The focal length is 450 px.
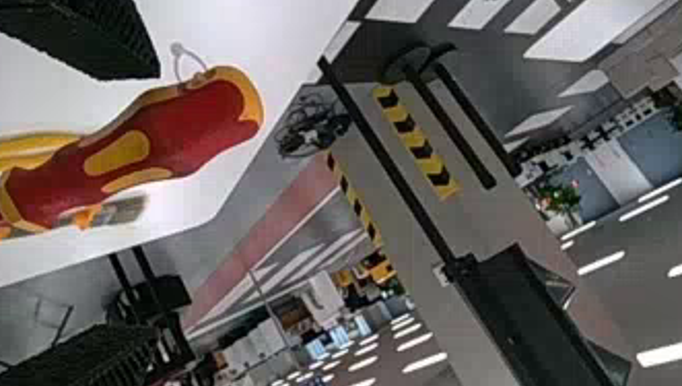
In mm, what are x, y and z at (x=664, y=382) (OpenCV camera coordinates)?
(2363, 1392, 3306)

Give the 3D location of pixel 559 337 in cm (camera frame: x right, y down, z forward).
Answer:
(80.7, 53.6, 166.7)

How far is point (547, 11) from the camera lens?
10.469 ft

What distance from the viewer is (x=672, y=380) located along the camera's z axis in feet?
10.804

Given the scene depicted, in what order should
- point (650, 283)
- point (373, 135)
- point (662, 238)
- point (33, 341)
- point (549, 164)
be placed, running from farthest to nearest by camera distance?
point (549, 164) > point (662, 238) > point (650, 283) > point (33, 341) > point (373, 135)

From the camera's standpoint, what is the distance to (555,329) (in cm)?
167.4

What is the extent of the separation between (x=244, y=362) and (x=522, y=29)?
744.6 cm

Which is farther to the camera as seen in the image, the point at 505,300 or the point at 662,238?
the point at 662,238

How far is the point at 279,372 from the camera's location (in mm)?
8414

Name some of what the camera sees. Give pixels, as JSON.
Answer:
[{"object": "screwdriver", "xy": [186, 135]}]

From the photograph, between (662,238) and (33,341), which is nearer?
(33,341)

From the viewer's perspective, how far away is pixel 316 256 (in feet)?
23.978

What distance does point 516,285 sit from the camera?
5.665 feet

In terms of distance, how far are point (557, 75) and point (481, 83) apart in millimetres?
1789

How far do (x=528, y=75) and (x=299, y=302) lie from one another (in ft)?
22.747

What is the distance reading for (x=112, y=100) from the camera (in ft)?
1.572

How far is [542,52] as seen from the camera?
1.203 metres

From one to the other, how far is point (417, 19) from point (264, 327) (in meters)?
7.230
